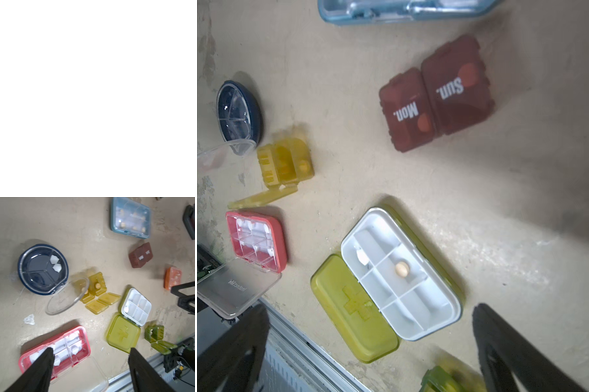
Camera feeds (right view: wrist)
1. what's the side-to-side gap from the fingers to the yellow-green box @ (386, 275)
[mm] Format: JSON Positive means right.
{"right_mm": 11}
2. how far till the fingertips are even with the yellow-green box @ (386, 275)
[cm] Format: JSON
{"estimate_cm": 6.4}
